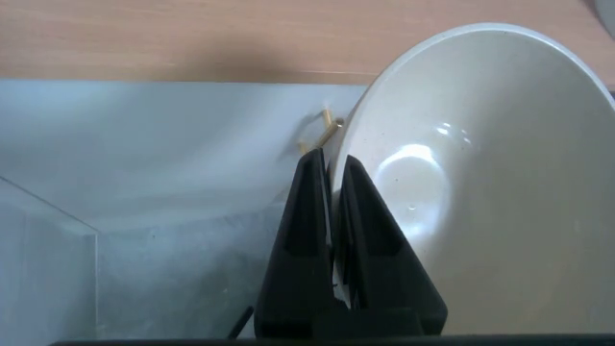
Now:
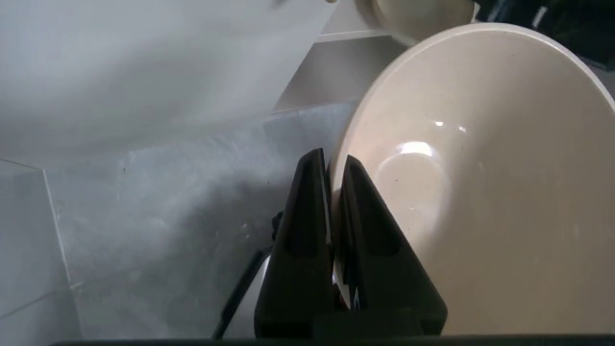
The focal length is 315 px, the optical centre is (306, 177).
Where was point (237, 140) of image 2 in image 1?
[242, 220]
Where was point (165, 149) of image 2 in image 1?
[187, 223]
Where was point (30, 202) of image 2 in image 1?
[85, 257]
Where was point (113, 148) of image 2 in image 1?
[154, 222]
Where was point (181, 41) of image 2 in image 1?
[225, 179]
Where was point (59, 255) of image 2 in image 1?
[93, 301]
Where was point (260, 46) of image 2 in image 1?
[268, 179]
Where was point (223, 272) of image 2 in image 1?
[217, 328]
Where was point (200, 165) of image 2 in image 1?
[211, 238]
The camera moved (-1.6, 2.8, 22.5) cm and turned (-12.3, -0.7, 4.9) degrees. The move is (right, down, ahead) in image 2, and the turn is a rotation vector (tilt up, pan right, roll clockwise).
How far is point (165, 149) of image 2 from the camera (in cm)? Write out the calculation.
Match in image 1: (187, 223)
Lens distortion: small
Without the rotation = (187, 223) rotated by (12.3, 0.7, -4.9) degrees = (194, 165)
Parallax in x = 194 - 165 = 29 px
Pixels from centre = 194 - 306 = -112 px
Depth = (focal length * move right - pixels from centre * move ahead) / parallax = (315 * (-1.6) - (-112) * 22.5) / 29 = (-504 - (-2520)) / 29 = 2016 / 29 = 69.5 cm
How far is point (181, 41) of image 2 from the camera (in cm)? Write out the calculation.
Match in image 1: (225, 179)
Lens distortion: small
Without the rotation = (225, 179) rotated by (12.3, 0.7, -4.9) degrees = (225, 118)
Parallax in y = 118 - 41 = 77 px
Pixels from centre = 118 - 177 = -59 px
Depth = (focal length * move down - pixels from centre * move ahead) / parallax = (315 * 2.8 - (-59) * 22.5) / 77 = (882 - (-1327.5)) / 77 = 2209.5 / 77 = 28.7 cm
